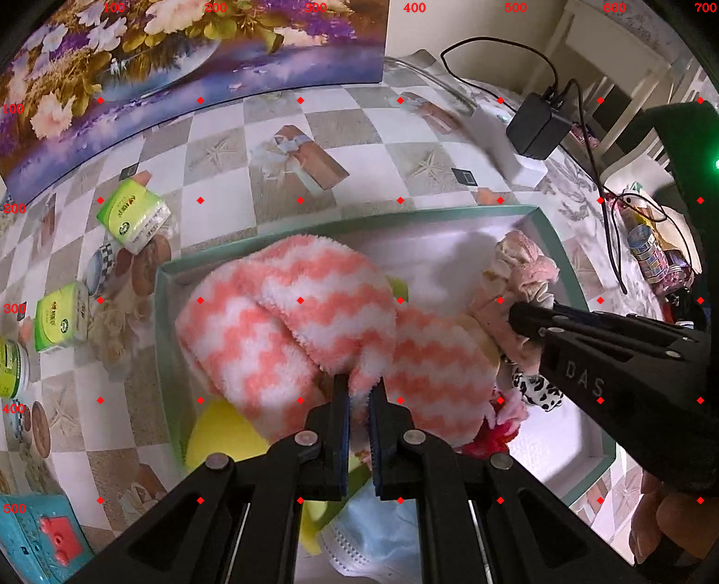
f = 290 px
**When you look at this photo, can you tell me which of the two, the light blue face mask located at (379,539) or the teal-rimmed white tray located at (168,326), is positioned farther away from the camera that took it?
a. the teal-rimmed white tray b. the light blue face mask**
a

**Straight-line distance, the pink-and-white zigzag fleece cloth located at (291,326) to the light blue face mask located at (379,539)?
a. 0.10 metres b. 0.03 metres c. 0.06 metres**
a

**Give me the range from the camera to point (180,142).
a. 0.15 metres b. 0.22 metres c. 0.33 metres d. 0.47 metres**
b

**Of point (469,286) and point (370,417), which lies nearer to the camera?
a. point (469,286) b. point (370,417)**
b

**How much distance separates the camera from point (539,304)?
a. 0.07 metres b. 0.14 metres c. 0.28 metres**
b

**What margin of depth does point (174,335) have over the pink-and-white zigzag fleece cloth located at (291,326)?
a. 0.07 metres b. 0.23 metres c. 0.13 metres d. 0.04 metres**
d

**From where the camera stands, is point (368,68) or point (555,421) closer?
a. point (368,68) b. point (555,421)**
b

